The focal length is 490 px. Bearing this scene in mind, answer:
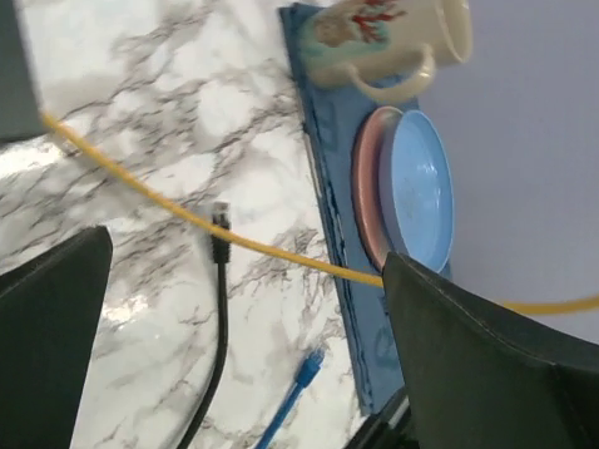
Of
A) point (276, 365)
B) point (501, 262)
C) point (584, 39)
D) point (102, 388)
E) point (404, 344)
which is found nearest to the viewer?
point (404, 344)

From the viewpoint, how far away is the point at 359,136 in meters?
0.53

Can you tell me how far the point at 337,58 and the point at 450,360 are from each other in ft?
1.26

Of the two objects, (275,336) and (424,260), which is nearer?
(275,336)

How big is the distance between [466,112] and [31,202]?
0.61 meters

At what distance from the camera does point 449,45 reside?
39.3 cm

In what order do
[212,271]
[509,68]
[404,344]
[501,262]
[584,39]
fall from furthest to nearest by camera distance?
1. [501,262]
2. [509,68]
3. [584,39]
4. [212,271]
5. [404,344]

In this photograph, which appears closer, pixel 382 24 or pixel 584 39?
pixel 382 24

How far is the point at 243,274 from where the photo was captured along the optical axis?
38.0 cm

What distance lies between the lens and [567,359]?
7.4cm

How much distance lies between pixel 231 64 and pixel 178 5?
6.2 centimetres

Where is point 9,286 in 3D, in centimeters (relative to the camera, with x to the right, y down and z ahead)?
(-6.4, 1.4, 10.4)

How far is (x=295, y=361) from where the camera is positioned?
42.5 cm

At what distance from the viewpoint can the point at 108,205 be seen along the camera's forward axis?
0.28 meters

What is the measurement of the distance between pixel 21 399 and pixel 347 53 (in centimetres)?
40.1

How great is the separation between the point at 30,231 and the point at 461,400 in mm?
229

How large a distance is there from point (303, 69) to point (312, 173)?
0.10 m

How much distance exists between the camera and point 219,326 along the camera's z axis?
1.155 ft

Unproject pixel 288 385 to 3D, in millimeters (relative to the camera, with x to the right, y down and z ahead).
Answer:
(-9, 134, 416)

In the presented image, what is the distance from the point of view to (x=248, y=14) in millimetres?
409

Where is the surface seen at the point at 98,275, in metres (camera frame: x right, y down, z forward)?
(-0.058, 0.015, 0.139)

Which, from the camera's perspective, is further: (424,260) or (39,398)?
(424,260)

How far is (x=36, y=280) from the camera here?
11.0 cm
